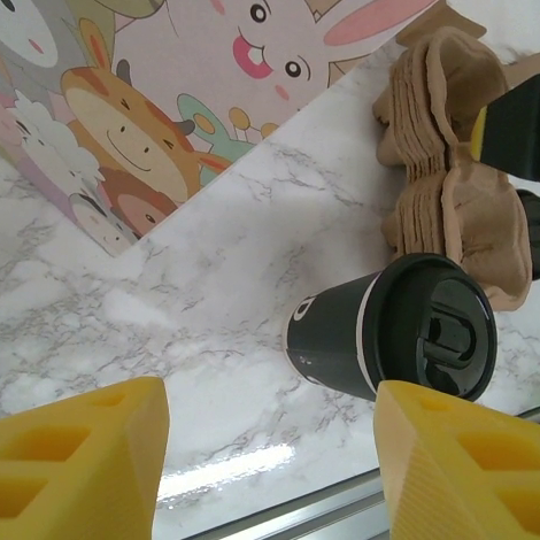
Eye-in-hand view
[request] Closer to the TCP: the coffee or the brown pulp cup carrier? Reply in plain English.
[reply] Checking the coffee against the brown pulp cup carrier, the one nearer my gripper is the coffee.
